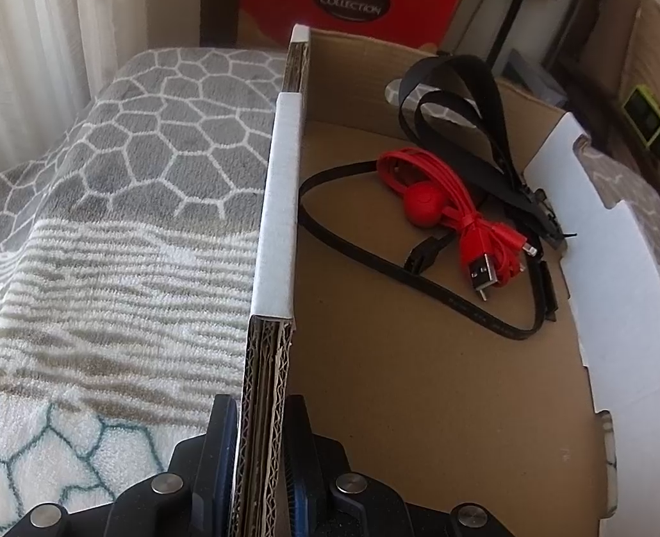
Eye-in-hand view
The point at (x=520, y=17) and the point at (x=461, y=104) differ in depth, and the closer of them is the point at (x=461, y=104).
The depth of the point at (x=453, y=156) is 20 centimetres.
The distance from the camera to the point at (x=43, y=118) is 27 centimetres.
Relative to the camera, the point at (x=394, y=84) sits at a depth of 21 centimetres.
